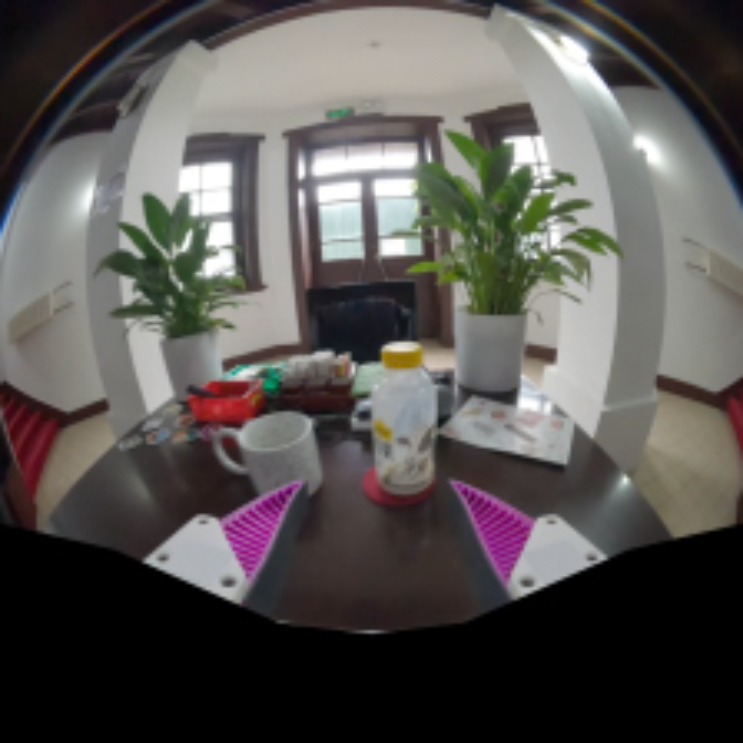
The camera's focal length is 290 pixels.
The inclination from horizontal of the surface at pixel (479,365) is 89 deg.
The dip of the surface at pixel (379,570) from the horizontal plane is 0 deg.
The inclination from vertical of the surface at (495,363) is 2 deg.
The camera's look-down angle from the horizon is 20 deg.
